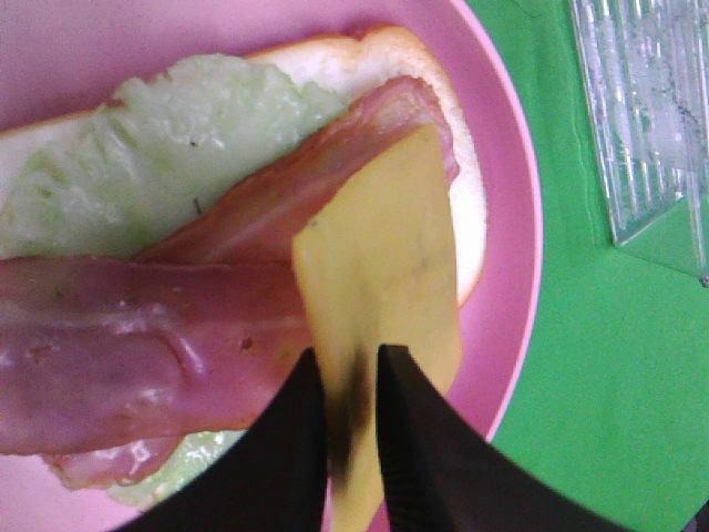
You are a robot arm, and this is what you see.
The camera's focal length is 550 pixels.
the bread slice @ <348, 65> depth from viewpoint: 0.15m
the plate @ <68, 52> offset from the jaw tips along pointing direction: 0.04m
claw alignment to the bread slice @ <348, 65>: Left by 0.00m, up by 0.06m
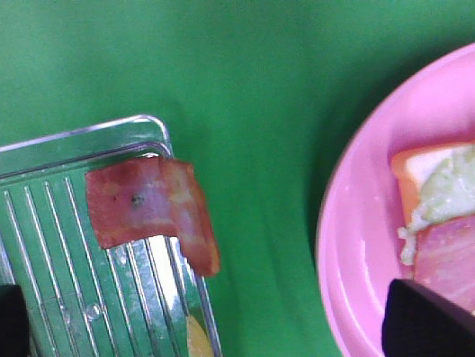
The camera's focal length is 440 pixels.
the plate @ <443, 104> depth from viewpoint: 0.23m
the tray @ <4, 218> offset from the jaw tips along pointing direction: 0.12m
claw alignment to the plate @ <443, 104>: Right by 0.12m, up by 0.04m
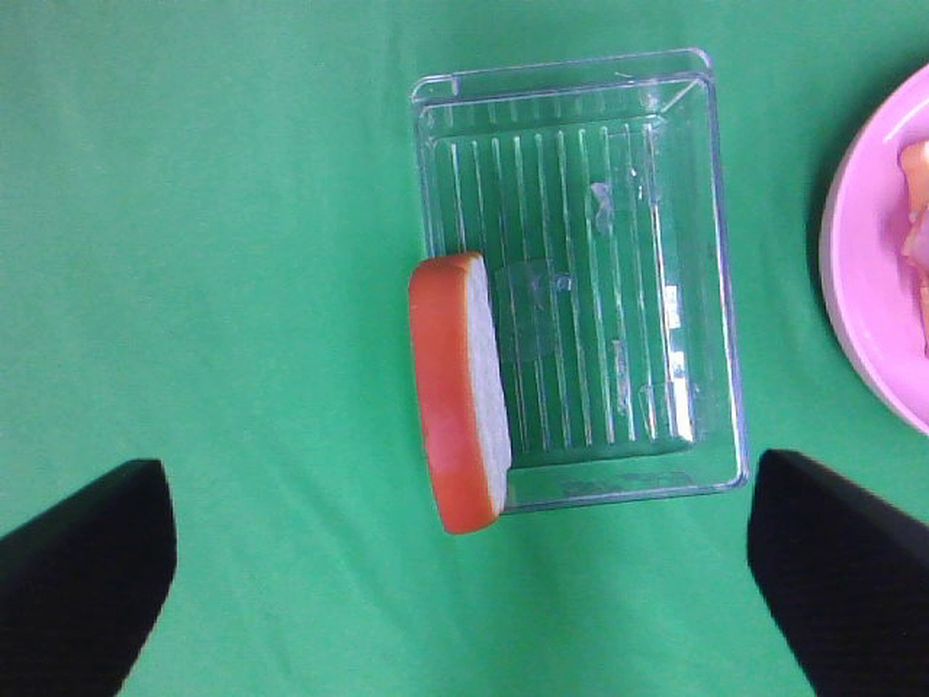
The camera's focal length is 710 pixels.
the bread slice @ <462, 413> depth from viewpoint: 0.24m
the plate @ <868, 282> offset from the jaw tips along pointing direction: 0.24m
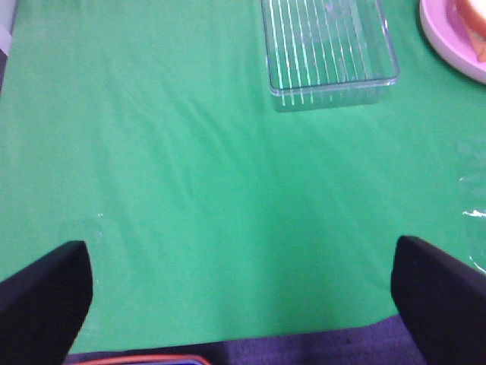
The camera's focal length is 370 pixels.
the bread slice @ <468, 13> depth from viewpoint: 0.43m
